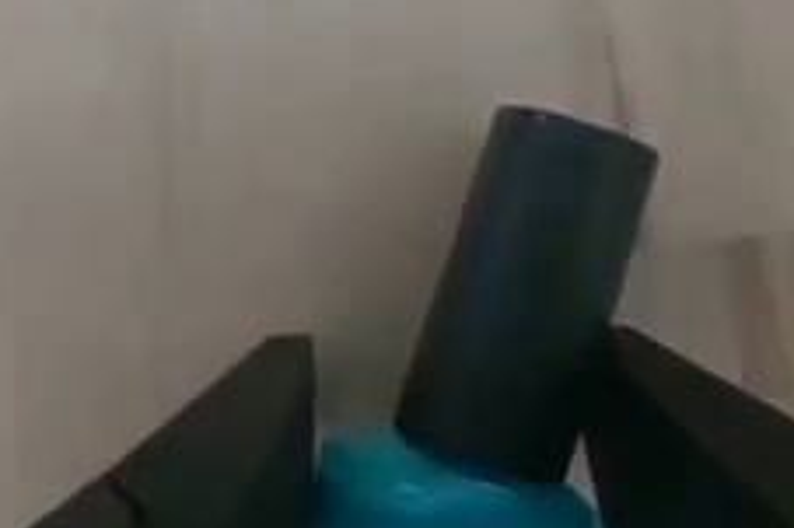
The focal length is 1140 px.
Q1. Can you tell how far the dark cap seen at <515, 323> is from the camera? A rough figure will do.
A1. 10 centimeters

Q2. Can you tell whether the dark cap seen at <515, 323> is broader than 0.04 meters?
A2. No

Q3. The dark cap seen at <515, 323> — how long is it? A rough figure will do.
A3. 3 centimeters

